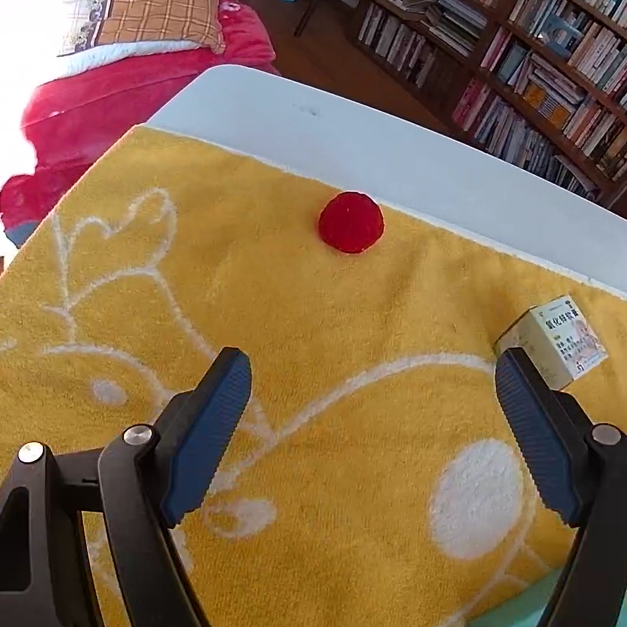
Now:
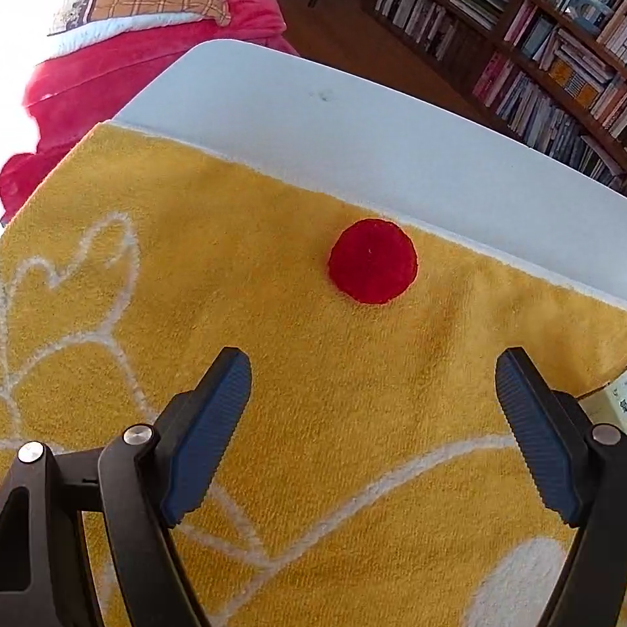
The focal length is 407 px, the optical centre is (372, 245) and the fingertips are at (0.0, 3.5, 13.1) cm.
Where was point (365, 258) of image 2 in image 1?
[345, 219]
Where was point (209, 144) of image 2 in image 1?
[226, 143]
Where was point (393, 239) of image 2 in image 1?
[366, 206]
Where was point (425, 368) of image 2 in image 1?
[391, 300]
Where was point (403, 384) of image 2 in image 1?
[374, 310]
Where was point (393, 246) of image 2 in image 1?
[366, 211]
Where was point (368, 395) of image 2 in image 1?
[347, 316]
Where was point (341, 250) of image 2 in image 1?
[326, 214]
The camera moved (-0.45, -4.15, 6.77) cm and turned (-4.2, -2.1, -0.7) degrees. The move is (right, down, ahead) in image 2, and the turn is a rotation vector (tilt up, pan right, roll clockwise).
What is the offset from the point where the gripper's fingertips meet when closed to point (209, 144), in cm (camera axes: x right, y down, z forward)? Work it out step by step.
Same point in image 1: (226, 143)
Lens distortion: large, but it mostly cancels out here
With the camera's turn undone = (226, 143) rotated by (4.2, 2.1, 0.7) degrees = (241, 110)
Shift in y = 110 - 144 = -34 px
Pixels from centre = 110 - 245 = -135 px
Depth = (focal length * move down - pixels from centre * move ahead) / shift = (407 * (-4.15) - (-135) * 6.77) / (-34) = (-1689.05 - (-913.95)) / (-34) = -775.1 / (-34) = 22.8 cm
Right of the camera ≈ -9.9 cm
Down from the camera ≈ -6.1 cm
Offset = (right, down, depth) - fingertips = (-9.9, -6.1, 22.8) - (0.0, 3.5, 13.1) = (-9.9, -9.6, 9.7) cm
Between the fingers? no
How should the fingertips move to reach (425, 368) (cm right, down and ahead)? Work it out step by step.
Same point in image 1: (391, 300)
Lens distortion: small
With the camera's turn undone = (391, 300) rotated by (4.2, 2.1, 0.7) degrees = (405, 270)
Shift in y = 270 - 368 = -98 px
Pixels from centre = 270 - 245 = 25 px
Depth = (focal length * move down - pixels from centre * move ahead) / shift = (407 * (-4.15) - 25 * 6.77) / (-98) = (-1689.05 - 169.25) / (-98) = -1858.3 / (-98) = 19.0 cm
Right of the camera ≈ 2.6 cm
Down from the camera ≈ 6.0 cm
Offset = (right, down, depth) - fingertips = (2.6, 6.0, 19.0) - (0.0, 3.5, 13.1) = (2.6, 2.5, 5.9) cm
Between the fingers? no
